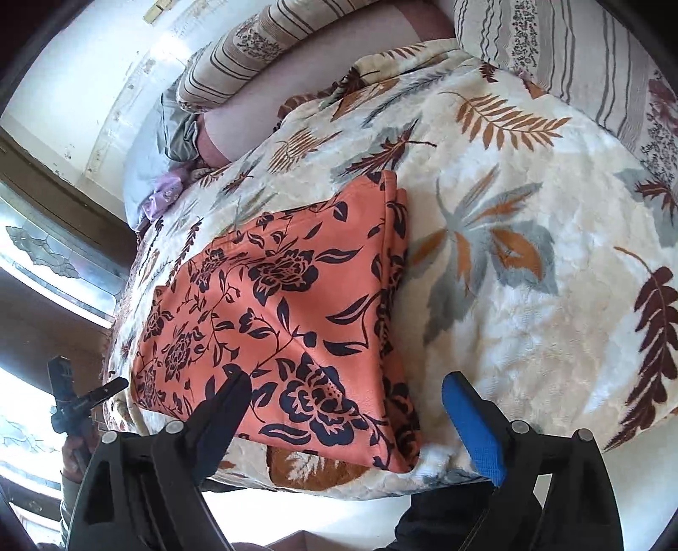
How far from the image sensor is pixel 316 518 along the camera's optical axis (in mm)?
516

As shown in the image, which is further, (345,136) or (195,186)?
(195,186)

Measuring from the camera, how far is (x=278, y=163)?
0.437 meters

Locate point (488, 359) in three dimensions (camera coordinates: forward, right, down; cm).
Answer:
(14.4, 9.2, 3.8)

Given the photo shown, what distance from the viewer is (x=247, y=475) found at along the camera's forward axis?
0.722 feet

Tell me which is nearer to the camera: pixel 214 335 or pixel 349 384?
pixel 349 384

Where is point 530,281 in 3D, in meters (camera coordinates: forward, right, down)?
(0.143, 0.126, -0.012)

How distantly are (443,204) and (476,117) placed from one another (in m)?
0.163

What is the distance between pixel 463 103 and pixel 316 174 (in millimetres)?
236

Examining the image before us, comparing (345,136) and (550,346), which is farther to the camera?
(345,136)

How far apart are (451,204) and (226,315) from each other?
0.252 m

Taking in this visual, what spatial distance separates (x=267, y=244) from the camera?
295 millimetres

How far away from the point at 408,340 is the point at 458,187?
5.83 inches

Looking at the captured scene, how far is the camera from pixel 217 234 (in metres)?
0.445

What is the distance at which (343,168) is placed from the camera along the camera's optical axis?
0.324m

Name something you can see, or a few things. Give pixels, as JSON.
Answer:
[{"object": "patterned-glass window", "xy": [38, 259]}, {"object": "pale wall", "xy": [85, 64]}]

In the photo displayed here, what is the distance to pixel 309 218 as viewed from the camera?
0.884 feet

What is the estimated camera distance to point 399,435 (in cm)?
14.3
